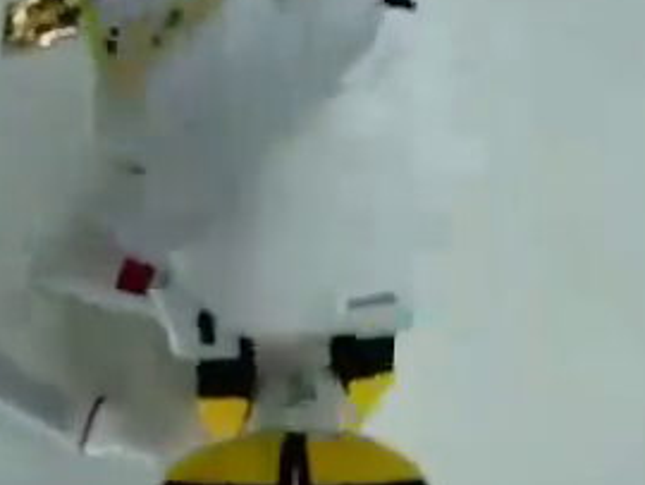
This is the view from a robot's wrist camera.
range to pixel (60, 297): 9.1 inches.
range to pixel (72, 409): 8.4 inches.
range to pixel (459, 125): 12.3 inches.
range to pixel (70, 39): 11.1 inches.
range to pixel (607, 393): 10.7 inches.
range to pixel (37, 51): 10.9 inches.
